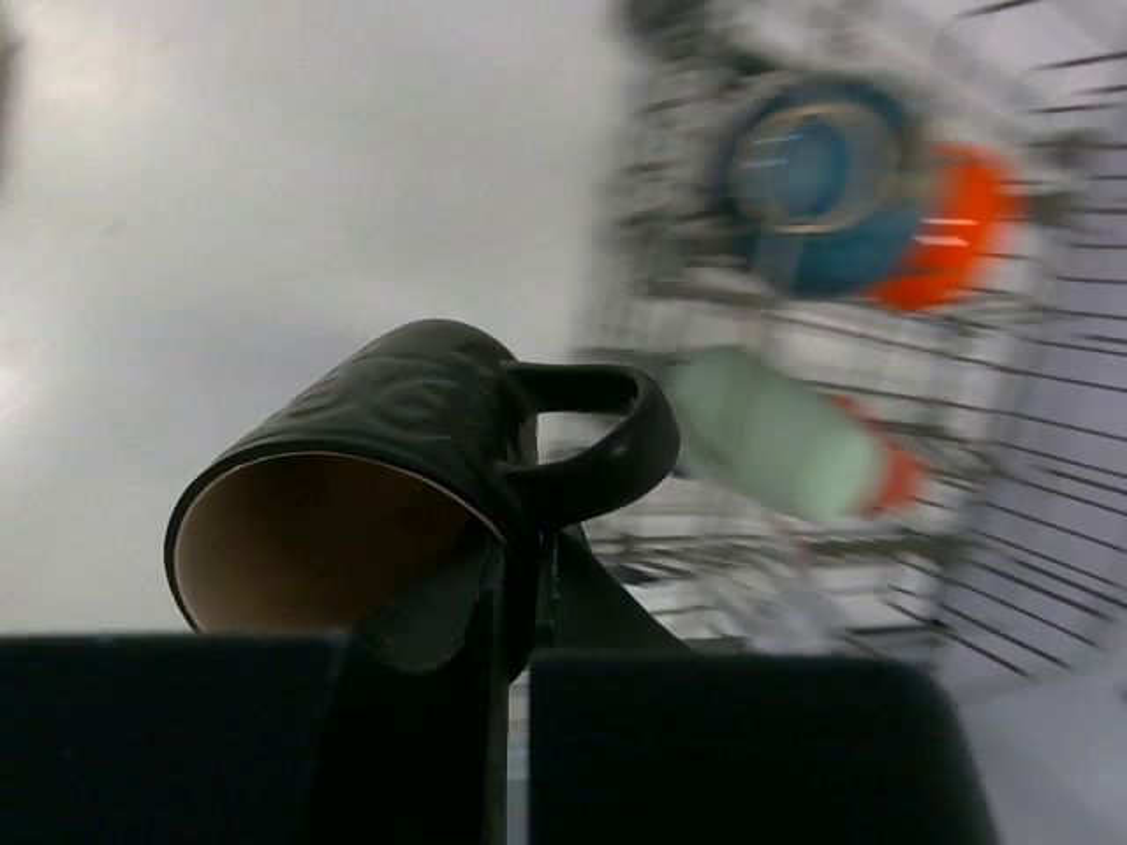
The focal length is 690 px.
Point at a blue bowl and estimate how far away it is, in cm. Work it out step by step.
Pixel: (823, 180)
Endpoints: (793, 83), (861, 289)
Span in the image = √((861 - 793)² + (289 - 83)²) = 217 px
Physical span ≈ 10.8 cm
Distance = focal length · physical span / span in the image = 690 · 10.8 / 217 = 34.3 cm
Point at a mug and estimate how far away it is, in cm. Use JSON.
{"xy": [358, 488], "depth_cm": 16.4}
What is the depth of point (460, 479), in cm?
11.0
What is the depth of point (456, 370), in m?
0.145
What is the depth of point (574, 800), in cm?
2.9
